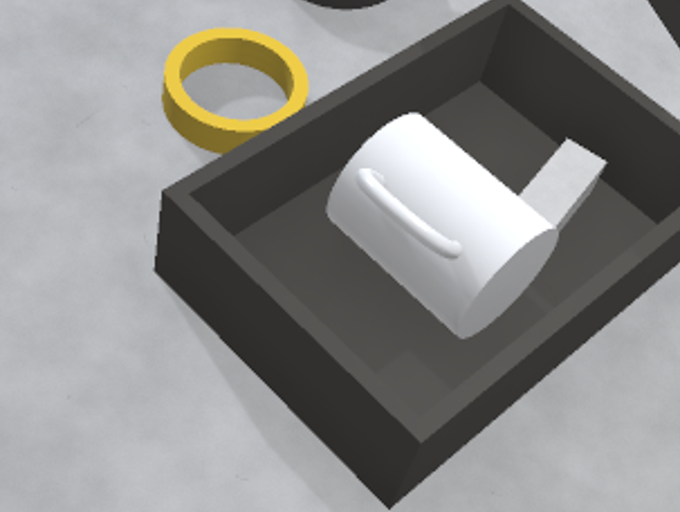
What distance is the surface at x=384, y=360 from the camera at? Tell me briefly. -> About 71.6 cm from the camera.
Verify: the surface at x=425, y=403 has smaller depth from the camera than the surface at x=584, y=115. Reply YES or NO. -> YES
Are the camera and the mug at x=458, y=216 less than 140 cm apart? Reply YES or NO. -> YES
